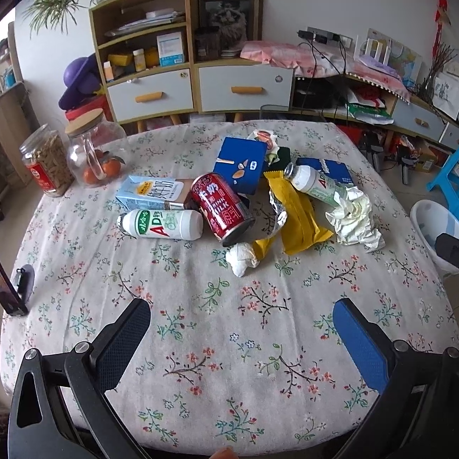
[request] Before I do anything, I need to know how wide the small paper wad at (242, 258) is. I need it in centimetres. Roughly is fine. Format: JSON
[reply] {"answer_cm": 3}
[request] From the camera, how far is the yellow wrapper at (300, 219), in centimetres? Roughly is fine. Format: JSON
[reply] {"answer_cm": 27}
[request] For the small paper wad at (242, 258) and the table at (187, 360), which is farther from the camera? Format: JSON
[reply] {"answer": "small paper wad"}
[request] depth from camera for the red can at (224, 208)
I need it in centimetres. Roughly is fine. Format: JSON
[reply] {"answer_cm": 25}
